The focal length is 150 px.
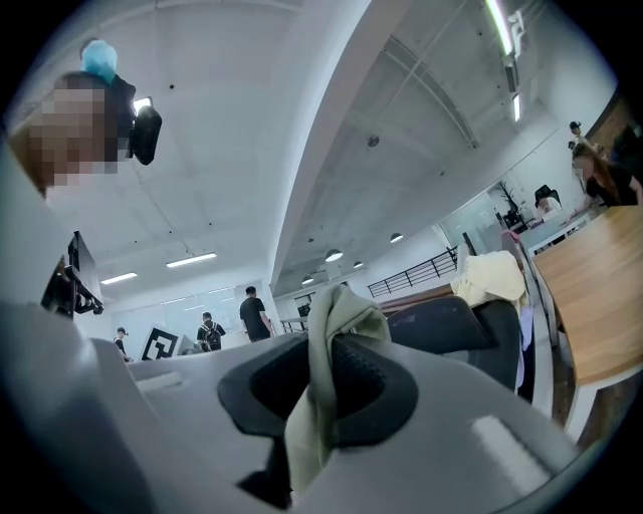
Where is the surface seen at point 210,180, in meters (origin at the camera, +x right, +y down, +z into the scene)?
(-2.072, -1.425, 2.265)

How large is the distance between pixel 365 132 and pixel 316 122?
222.4 centimetres

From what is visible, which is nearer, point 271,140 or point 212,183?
point 271,140

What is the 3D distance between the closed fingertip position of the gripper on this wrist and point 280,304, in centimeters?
685.8

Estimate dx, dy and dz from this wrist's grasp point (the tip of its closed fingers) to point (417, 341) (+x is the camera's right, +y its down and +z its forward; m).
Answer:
(0.298, 0.208, 0.277)

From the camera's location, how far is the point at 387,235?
6.090 meters

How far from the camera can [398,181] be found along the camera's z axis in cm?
386.2

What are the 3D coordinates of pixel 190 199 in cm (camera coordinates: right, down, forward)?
(-265.3, -116.1, 237.8)

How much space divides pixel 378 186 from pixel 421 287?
4.497 m

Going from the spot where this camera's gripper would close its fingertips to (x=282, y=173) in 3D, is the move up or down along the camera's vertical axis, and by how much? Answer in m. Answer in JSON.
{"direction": "up", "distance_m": 0.979}

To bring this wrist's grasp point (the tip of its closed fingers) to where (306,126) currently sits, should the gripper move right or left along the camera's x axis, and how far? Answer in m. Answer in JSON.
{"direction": "left", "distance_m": 0.099}

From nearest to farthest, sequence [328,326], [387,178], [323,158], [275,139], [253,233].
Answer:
[328,326] → [323,158] → [275,139] → [387,178] → [253,233]

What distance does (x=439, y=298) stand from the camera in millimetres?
380

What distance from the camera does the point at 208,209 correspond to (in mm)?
2830

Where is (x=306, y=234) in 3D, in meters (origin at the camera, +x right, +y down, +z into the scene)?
(-0.490, -0.722, 4.819)

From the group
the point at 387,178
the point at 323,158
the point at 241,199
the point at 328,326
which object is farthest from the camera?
the point at 387,178

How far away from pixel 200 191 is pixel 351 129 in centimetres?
304.1

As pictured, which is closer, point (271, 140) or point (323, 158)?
point (323, 158)

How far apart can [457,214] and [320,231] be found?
4.960 meters

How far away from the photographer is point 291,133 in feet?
3.722

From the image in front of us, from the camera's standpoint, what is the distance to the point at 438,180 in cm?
366.9

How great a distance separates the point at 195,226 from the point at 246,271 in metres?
1.903

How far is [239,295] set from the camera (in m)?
3.931

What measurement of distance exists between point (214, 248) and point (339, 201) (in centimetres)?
394.2

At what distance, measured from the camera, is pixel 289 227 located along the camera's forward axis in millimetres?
1914

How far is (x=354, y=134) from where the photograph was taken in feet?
7.476

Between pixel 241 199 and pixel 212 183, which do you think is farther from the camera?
pixel 241 199
